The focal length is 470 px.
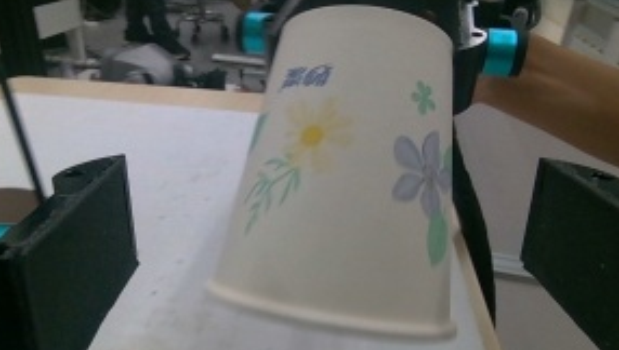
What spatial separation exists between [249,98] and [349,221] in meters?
0.525

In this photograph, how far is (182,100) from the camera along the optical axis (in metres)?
0.591

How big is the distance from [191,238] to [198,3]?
3.369 meters

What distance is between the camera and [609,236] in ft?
0.258

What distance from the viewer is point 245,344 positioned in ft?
0.861

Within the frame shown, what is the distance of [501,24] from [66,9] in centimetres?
274.0

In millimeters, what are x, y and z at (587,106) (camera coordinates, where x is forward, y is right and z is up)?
(310, 178, 44)

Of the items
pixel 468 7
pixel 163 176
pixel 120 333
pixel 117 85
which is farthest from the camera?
pixel 117 85

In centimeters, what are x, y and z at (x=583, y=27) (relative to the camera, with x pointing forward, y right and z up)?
(355.7, 201.6, 109.7)

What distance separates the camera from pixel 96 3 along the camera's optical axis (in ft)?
11.112

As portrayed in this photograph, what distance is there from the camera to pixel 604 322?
0.254 ft

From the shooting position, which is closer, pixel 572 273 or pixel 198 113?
pixel 572 273

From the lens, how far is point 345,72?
0.394 ft

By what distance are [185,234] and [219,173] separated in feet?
0.306

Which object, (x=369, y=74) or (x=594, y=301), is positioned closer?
(x=594, y=301)

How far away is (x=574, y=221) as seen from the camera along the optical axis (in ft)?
0.286

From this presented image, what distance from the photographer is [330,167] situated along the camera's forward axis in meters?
0.109

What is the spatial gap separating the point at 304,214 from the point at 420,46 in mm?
58

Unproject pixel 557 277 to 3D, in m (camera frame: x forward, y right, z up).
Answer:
(0.091, 0.047, -0.019)

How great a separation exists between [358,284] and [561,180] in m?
0.044

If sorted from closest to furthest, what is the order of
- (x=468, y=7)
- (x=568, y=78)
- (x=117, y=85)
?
1. (x=468, y=7)
2. (x=568, y=78)
3. (x=117, y=85)

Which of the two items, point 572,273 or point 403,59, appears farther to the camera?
point 403,59

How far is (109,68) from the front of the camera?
6.477 feet
